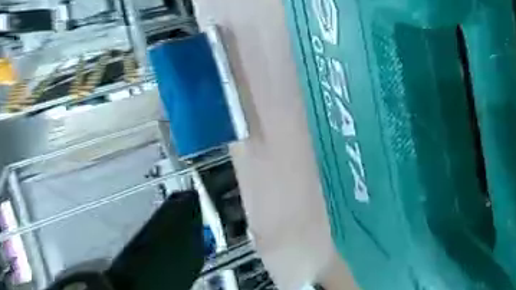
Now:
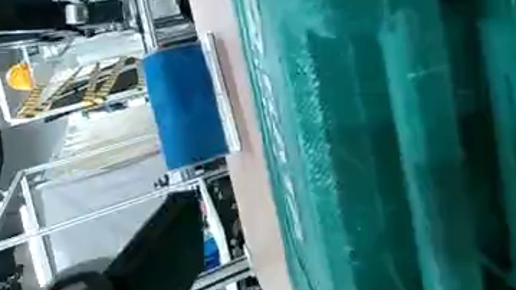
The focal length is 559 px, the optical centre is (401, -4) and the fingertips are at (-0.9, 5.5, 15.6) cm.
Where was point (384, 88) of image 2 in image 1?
[463, 67]
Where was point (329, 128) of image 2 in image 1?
[409, 101]
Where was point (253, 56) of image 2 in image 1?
[314, 45]
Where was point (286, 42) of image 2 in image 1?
[374, 33]
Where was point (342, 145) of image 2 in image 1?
[419, 114]
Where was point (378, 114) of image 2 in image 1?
[449, 88]
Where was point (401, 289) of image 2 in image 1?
[467, 225]
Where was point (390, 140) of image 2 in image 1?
[465, 108]
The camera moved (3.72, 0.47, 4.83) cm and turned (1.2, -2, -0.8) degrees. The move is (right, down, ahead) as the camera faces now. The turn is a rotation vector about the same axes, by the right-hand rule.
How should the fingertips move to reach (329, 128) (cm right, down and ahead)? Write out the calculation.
Match in image 1: (409, 101)
Lens distortion: small
Without the rotation = (409, 101) rotated by (-1.2, 2, 0.8) degrees = (427, 114)
Shift in x = 427 - 329 = 98 px
Pixels from centre = 427 - 401 = 26 px
Depth = (focal length * move right - pixels from centre * move ahead) / shift = (559 * 3.72 - 26 * 4.83) / 98 = (2079.48 - 125.58) / 98 = 1953.9 / 98 = 19.9 cm
Right of the camera = (x - centre x) * depth / focal length = (329 - 401) * 19.9 / 559 = -2.6 cm
Down from the camera = (y - centre y) * depth / focal length = (128 - (-4)) * 19.9 / 559 = 4.7 cm
Offset = (right, down, depth) - fingertips = (-2.6, 4.7, 19.9) - (-0.9, 5.5, 15.6) = (-1.7, -0.8, 4.3) cm
Between the fingers? no
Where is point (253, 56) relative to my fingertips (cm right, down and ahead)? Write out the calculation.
Match in image 1: (314, 45)
Lens distortion: small
Without the rotation = (314, 45) rotated by (-1.2, 2, 0.8) degrees = (333, 55)
Shift in x = 333 - 253 = 80 px
Pixels from centre = 333 - 401 = -68 px
Depth = (focal length * move right - pixels from centre * move ahead) / shift = (559 * 3.72 - (-68) * 4.83) / 80 = (2079.48 - (-328.44)) / 80 = 2407.92 / 80 = 30.1 cm
Right of the camera = (x - centre x) * depth / focal length = (253 - 401) * 30.1 / 559 = -8.0 cm
Down from the camera = (y - centre y) * depth / focal length = (56 - (-4)) * 30.1 / 559 = 3.2 cm
Offset = (right, down, depth) - fingertips = (-8.0, 3.2, 30.1) - (-0.9, 5.5, 15.6) = (-7.1, -2.3, 14.5) cm
Between the fingers? no
